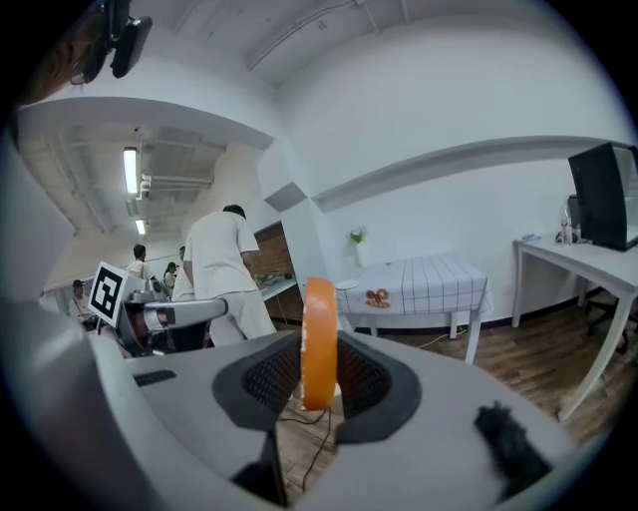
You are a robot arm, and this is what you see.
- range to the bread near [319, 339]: 9.0cm.
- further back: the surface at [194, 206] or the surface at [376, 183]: The surface at [194, 206].
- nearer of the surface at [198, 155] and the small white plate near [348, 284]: The small white plate near [348, 284].
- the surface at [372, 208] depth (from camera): 119.2cm.
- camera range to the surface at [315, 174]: 123.4cm.
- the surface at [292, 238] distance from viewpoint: 145.2cm.
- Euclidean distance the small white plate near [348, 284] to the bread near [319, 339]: 79.1cm.
